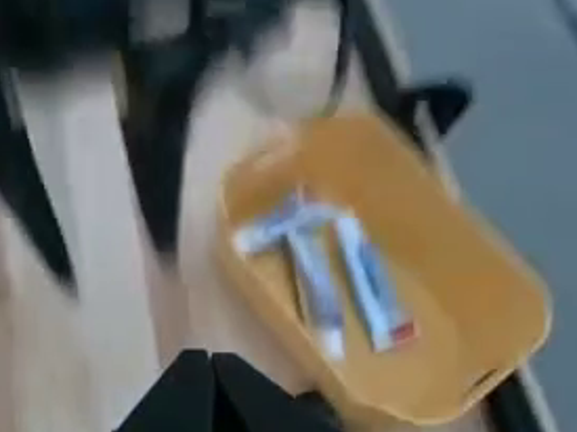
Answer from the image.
- the point at (x=429, y=28) camera range: 211 cm.
- which farther the point at (x=112, y=401) vs the point at (x=536, y=256): The point at (x=536, y=256).
- the point at (x=131, y=45) distance from lens: 25 cm.
- camera proximity the point at (x=145, y=426) vs the point at (x=561, y=72): The point at (x=145, y=426).
- camera depth of the point at (x=101, y=395): 41 cm.
- dist the point at (x=112, y=401) to the point at (x=429, y=28): 188 cm.
